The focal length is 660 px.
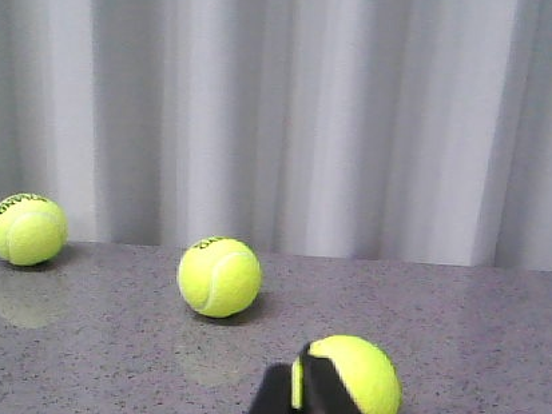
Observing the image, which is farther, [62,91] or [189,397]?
[62,91]

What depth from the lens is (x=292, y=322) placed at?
546 mm

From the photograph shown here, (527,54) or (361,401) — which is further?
(527,54)

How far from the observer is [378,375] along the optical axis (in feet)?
1.240

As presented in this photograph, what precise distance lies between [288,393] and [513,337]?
0.496m

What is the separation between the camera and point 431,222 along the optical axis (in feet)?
2.287

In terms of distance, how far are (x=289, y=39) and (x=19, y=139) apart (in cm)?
29.9

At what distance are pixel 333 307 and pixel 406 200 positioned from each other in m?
0.179

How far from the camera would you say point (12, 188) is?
71.1cm

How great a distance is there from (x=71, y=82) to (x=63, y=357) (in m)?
0.288

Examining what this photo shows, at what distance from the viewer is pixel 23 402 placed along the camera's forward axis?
0.420 metres

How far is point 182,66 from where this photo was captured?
0.659m

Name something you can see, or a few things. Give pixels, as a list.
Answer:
- tennis ball [350,382]

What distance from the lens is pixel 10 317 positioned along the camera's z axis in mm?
526

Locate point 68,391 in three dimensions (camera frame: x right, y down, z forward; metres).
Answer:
(-0.136, 0.122, 0.434)

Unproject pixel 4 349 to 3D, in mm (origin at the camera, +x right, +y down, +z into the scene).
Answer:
(-196, 103, 480)

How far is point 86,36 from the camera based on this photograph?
2.043 feet

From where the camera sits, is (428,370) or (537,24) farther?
(537,24)
